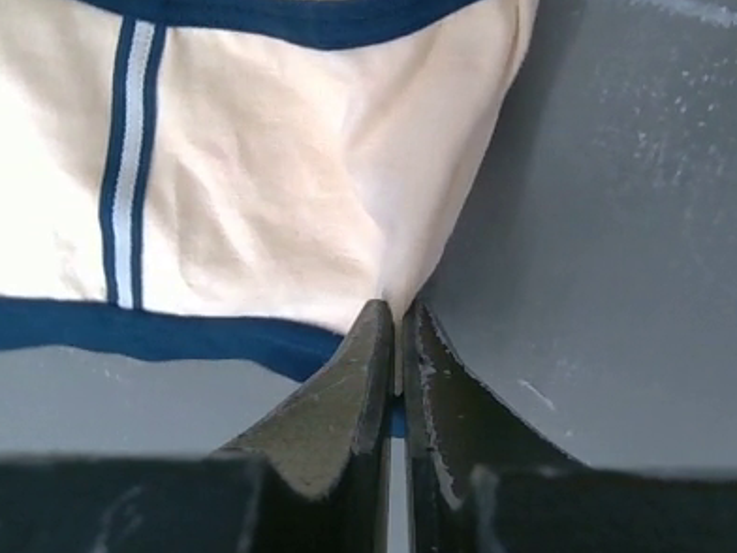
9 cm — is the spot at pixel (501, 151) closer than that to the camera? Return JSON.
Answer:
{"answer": false}
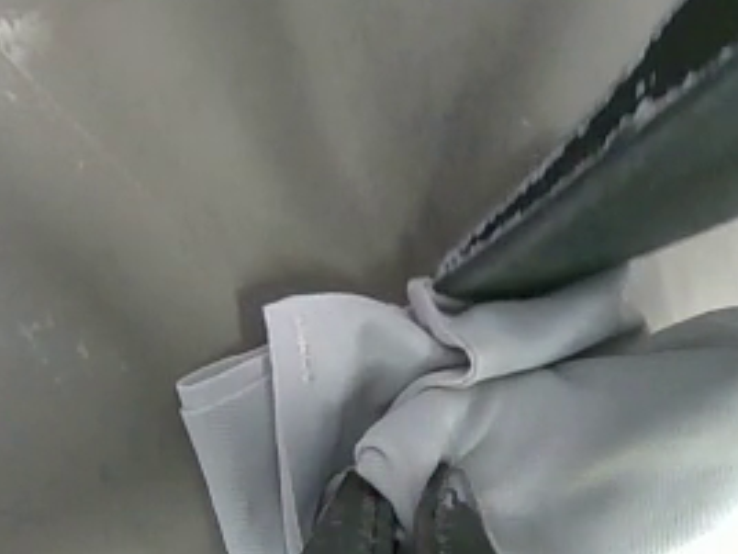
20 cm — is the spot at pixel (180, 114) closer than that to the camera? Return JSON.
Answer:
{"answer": true}
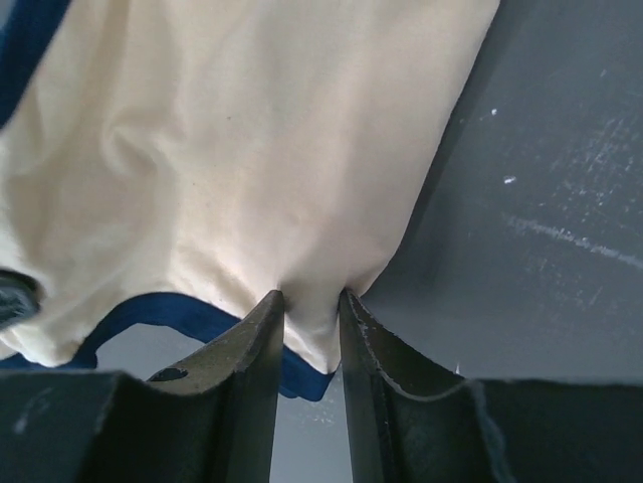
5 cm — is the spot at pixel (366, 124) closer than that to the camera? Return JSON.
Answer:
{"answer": false}
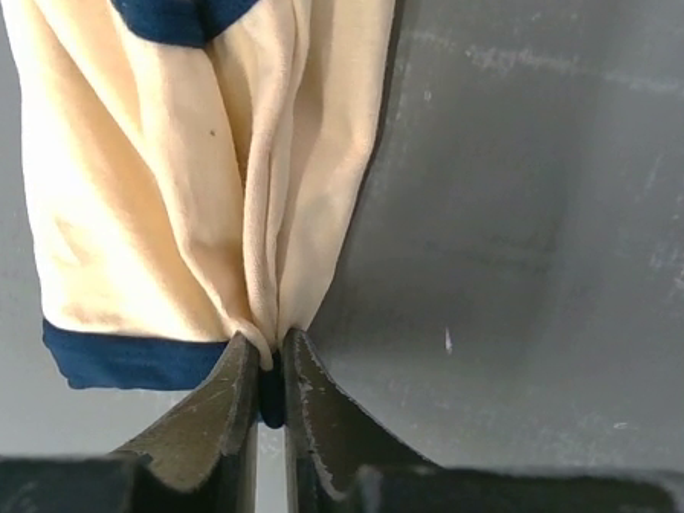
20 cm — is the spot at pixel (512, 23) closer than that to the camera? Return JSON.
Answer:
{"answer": true}
